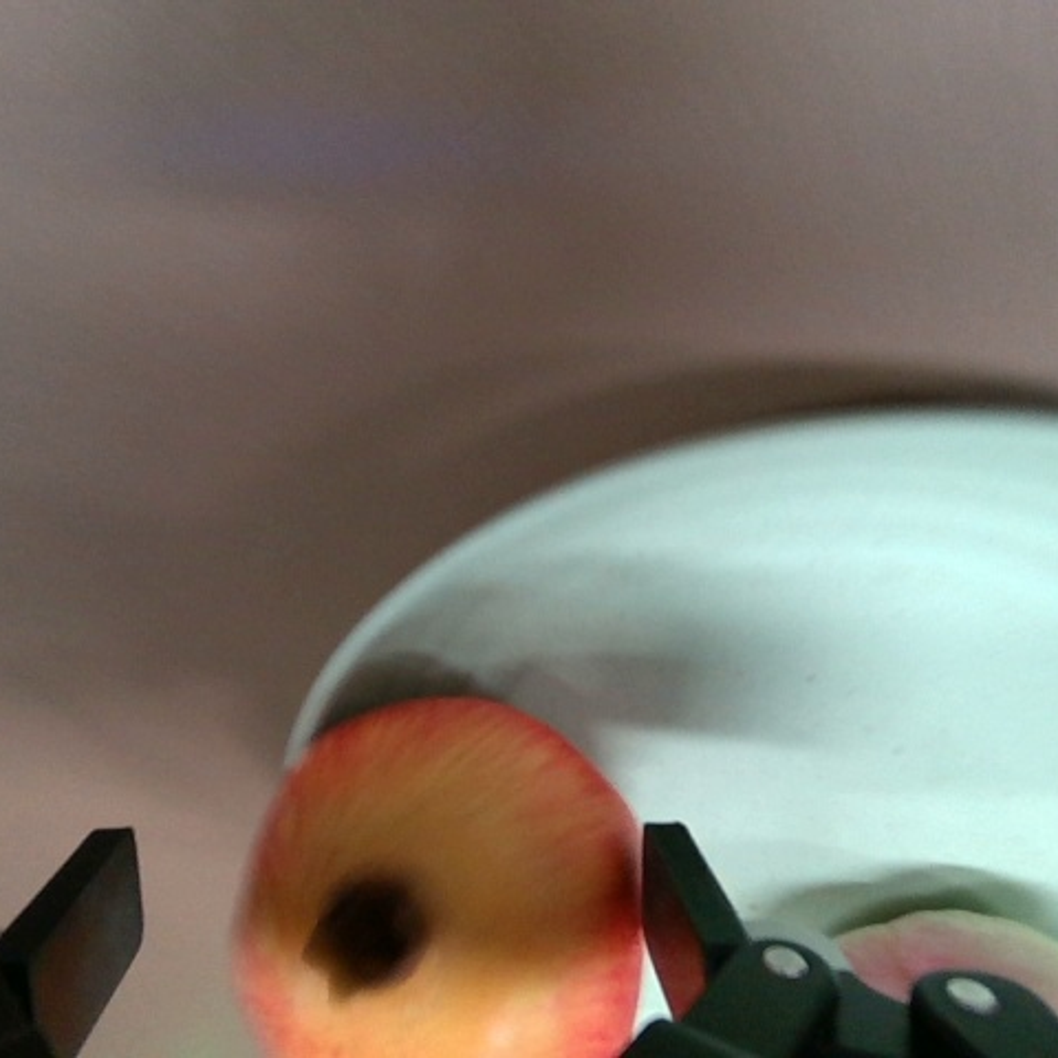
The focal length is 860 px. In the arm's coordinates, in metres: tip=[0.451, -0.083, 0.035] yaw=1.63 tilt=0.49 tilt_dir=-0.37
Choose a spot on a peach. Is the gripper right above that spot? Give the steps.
Peach: pixel (907, 951)
Spot straight below the gripper: (392, 843)
Offset right in the picture ~ 0.102 m
Offset up in the picture ~ -0.024 m
Picture right, in the arm's axes = (cos(yaw), sin(yaw)) = (cos(1.63), sin(1.63)) = (-0.059, 0.998)
Picture up, in the arm's axes = (-sin(yaw), cos(yaw)) = (-0.998, -0.059)
Move = offset right * picture right + offset up * picture up = 0.102 * (-0.059, 0.998) + (-0.024) * (-0.998, -0.059) = (0.018, 0.103) m
Target = tip + move = (0.451, -0.083) + (0.018, 0.103) = (0.469, 0.020) m
Distance to move = sqrt(0.018**2 + 0.103**2) = 0.105 m
Lined up (within 0.02 m)? 0.105 >= 0.02, so no
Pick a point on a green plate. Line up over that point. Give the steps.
Green plate: pixel (884, 594)
Spot straight below the gripper: (392, 843)
Offset right in the picture ~ 0.084 m
Offset up in the picture ~ 0.047 m
Picture right, in the arm's axes = (cos(yaw), sin(yaw)) = (cos(1.63), sin(1.63)) = (-0.059, 0.998)
Picture up, in the arm's axes = (-sin(yaw), cos(yaw)) = (-0.998, -0.059)
Move = offset right * picture right + offset up * picture up = 0.084 * (-0.059, 0.998) + 0.047 * (-0.998, -0.059) = (-0.052, 0.081) m
Target = tip + move = (0.451, -0.083) + (-0.052, 0.081) = (0.399, -0.002) m
Distance to move = sqrt((-0.052)**2 + 0.081**2) = 0.096 m
Lined up already (within 0.02 m)? 0.096 >= 0.02, so no
